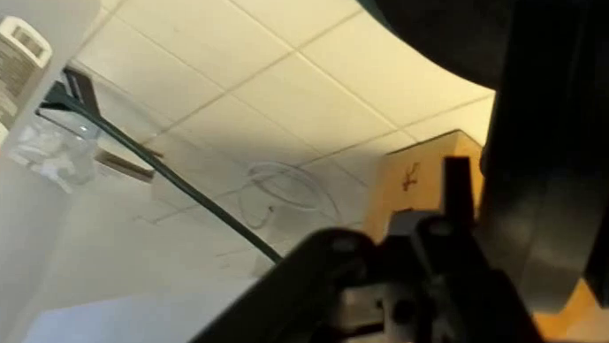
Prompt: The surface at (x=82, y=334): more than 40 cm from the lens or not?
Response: yes

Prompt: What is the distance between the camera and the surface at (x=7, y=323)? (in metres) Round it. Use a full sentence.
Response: The surface at (x=7, y=323) is at a depth of 0.88 m.

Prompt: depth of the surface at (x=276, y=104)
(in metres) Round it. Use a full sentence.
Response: The camera is separated from the surface at (x=276, y=104) by 0.59 m.

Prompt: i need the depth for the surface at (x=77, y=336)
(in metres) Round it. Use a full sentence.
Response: From the lens, the surface at (x=77, y=336) is about 0.60 m away.

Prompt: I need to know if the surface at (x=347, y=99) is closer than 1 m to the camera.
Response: yes

